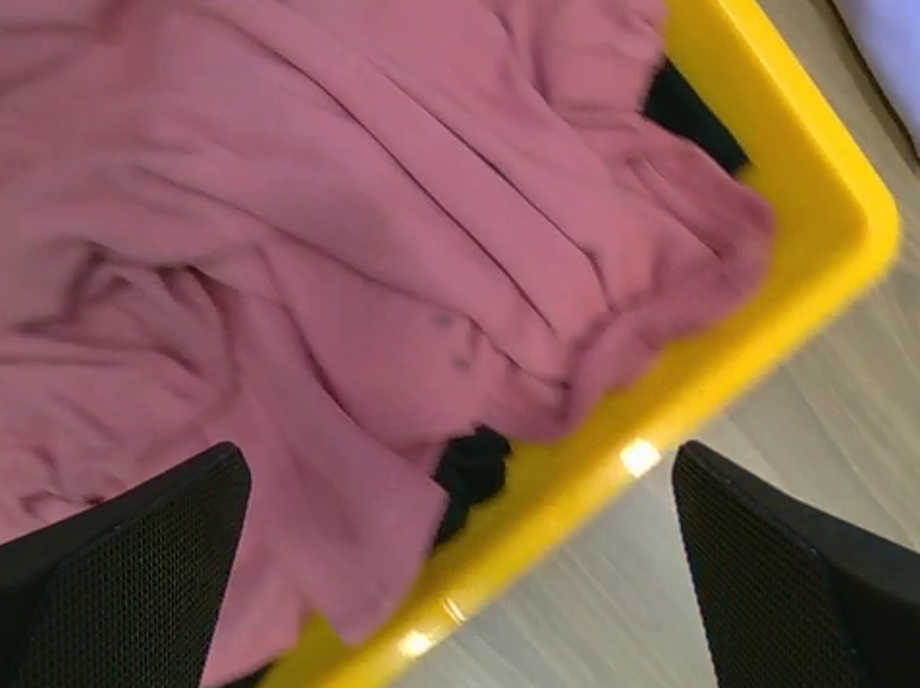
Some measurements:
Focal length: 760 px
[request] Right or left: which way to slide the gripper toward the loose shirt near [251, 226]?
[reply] My answer: left.
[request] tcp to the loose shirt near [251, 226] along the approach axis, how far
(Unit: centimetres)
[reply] About 7.4 centimetres along the axis.
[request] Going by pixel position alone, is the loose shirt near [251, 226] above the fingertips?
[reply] Yes.
